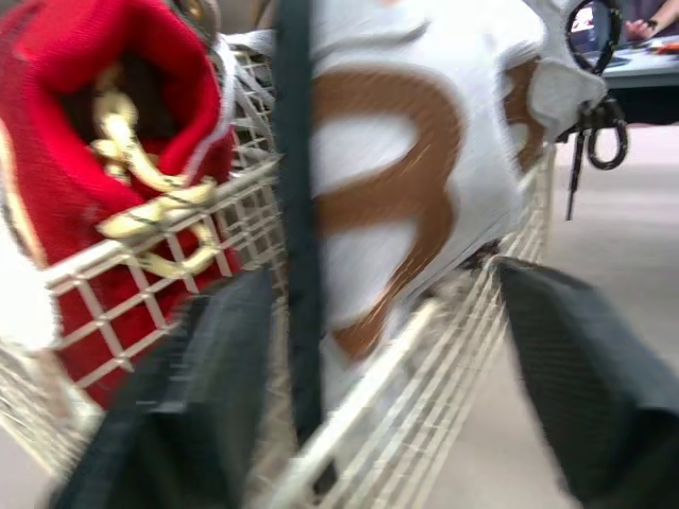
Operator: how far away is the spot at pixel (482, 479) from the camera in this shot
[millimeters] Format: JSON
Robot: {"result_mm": 165}
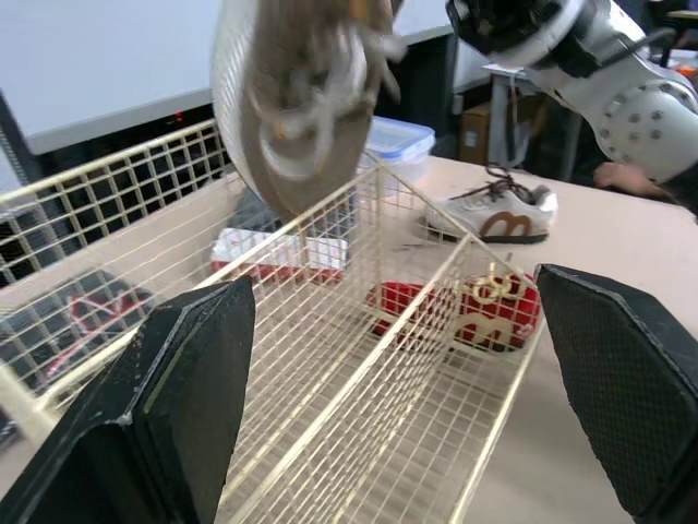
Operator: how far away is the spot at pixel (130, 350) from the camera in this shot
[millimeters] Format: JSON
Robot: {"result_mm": 64}
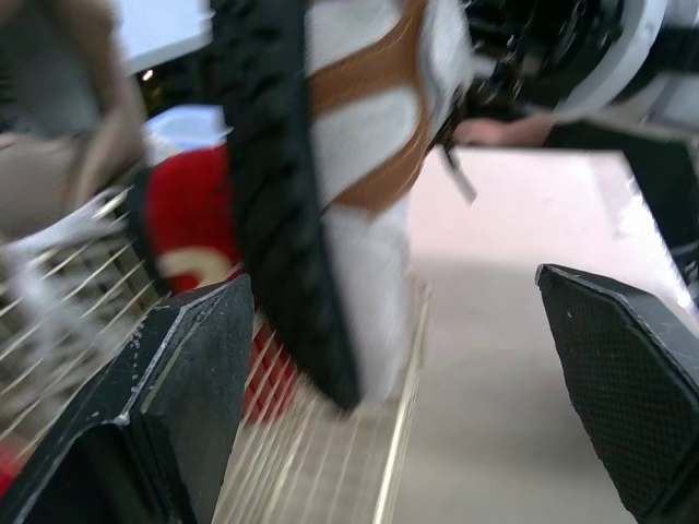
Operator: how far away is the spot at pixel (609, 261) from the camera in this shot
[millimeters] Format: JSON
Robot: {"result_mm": 395}
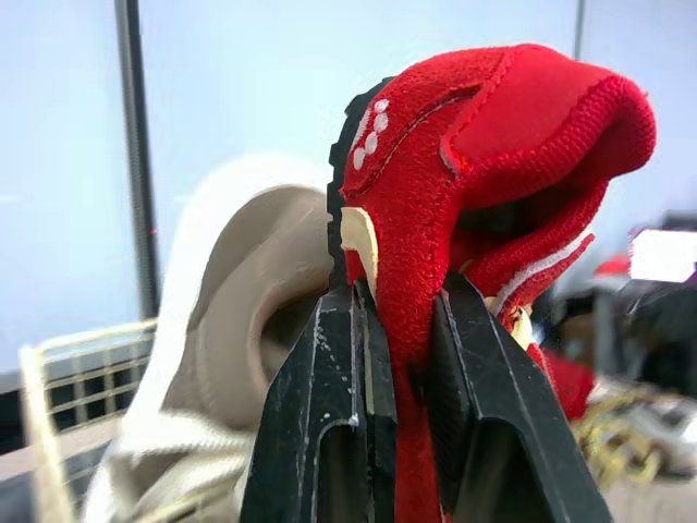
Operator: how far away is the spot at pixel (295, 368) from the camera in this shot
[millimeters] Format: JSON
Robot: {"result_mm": 65}
